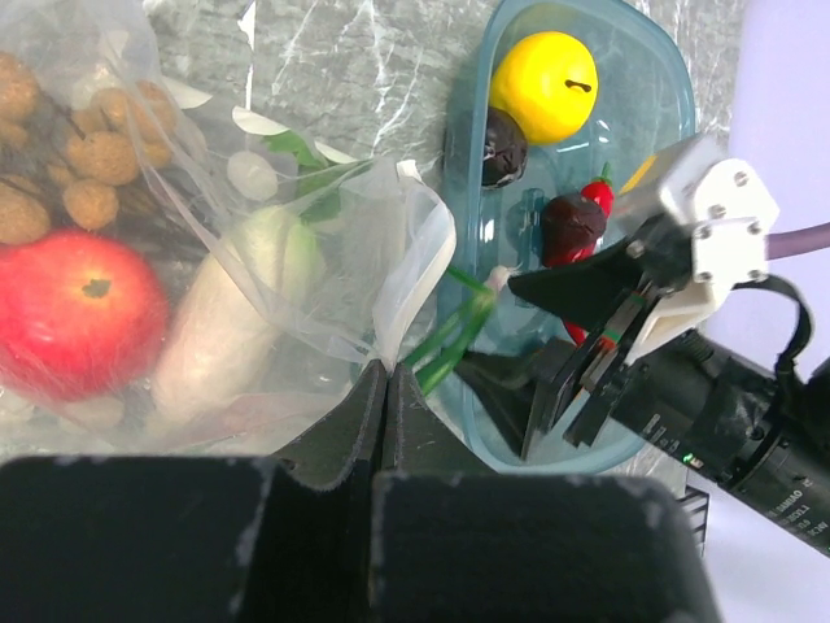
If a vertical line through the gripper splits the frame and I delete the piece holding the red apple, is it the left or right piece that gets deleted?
Left

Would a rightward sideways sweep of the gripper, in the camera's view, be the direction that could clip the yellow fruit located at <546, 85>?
Yes

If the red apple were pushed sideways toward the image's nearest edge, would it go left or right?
Left

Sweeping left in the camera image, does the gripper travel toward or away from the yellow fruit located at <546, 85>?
Away from

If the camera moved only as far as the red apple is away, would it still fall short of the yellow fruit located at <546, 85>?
Yes

